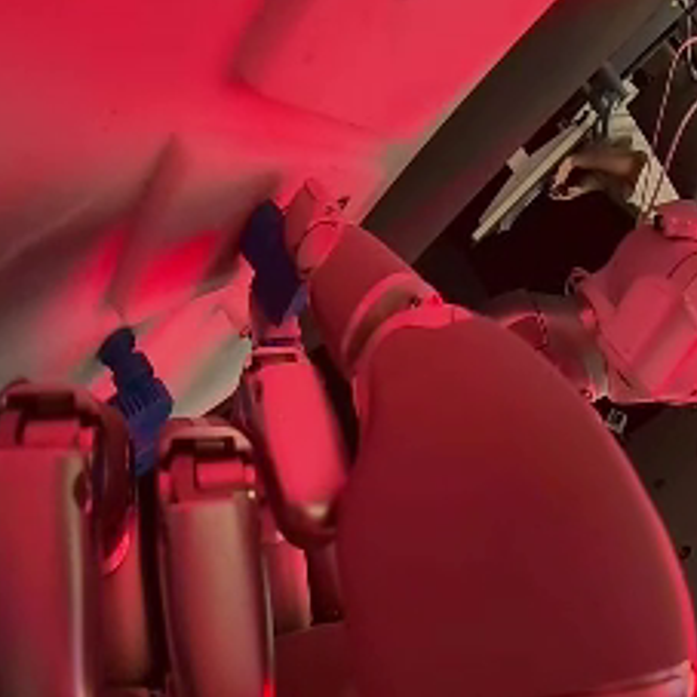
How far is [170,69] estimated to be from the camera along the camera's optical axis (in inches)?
2.84

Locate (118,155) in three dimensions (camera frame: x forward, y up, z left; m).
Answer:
(0.078, 0.033, 0.049)

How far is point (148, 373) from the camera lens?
131mm

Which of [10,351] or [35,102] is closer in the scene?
[35,102]

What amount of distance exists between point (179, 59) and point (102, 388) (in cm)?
11.2

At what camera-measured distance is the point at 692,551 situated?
163.4cm

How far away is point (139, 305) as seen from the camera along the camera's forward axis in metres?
0.11

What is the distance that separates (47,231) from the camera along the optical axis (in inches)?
2.95

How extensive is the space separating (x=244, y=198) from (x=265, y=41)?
0.04 m

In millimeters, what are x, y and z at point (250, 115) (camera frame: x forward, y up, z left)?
(100, 48, 26)

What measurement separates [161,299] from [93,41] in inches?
2.87

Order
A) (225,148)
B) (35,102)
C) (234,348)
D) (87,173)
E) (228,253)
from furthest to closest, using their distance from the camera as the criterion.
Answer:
(234,348), (228,253), (225,148), (87,173), (35,102)

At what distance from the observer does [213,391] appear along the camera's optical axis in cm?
28.7

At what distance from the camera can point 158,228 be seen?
0.10m

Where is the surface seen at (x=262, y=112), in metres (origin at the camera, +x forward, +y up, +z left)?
(0.102, 0.050, 0.023)

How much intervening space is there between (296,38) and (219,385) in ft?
0.77

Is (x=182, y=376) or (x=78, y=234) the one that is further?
(x=182, y=376)

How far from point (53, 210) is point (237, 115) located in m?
0.05

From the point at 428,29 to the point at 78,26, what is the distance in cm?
9.7

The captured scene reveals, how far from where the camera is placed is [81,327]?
0.11 meters

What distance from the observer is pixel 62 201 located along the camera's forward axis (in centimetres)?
7.3

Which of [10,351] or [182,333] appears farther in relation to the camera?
[182,333]

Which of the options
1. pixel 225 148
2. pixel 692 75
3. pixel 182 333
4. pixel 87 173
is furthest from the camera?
pixel 692 75
